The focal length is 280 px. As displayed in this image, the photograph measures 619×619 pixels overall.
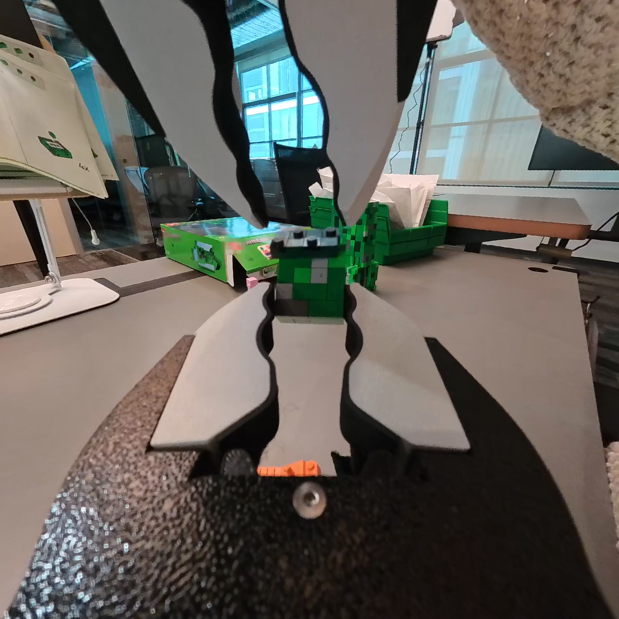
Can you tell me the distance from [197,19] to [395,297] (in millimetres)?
428

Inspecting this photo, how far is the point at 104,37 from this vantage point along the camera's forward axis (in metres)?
0.076

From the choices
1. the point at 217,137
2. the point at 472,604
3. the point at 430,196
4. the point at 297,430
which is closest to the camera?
the point at 472,604

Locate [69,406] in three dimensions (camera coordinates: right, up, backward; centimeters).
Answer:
(-20.1, -8.1, -23.4)

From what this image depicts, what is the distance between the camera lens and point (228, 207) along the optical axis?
3578 millimetres

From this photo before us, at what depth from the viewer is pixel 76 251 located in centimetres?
315.7

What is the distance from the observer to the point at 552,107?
0.630 feet

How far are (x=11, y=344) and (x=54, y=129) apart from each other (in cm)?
29.2

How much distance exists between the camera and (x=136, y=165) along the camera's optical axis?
337.3cm

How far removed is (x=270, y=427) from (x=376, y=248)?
1.911 ft

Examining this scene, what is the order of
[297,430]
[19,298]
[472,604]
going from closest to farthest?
[472,604] < [297,430] < [19,298]

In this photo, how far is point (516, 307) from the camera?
428 mm

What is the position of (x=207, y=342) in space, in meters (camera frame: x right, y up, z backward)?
(-0.033, -0.010, -0.090)

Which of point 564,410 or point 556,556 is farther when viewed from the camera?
point 564,410

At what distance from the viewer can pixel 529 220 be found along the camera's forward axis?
65.0 cm

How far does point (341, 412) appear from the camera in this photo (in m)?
0.078

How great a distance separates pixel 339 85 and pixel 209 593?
0.114m

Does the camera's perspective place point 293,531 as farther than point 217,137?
No

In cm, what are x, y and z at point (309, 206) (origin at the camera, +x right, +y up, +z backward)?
(-0.1, 56.4, -150.4)

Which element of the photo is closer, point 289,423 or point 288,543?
point 288,543

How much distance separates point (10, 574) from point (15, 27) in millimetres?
602

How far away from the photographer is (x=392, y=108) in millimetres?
83
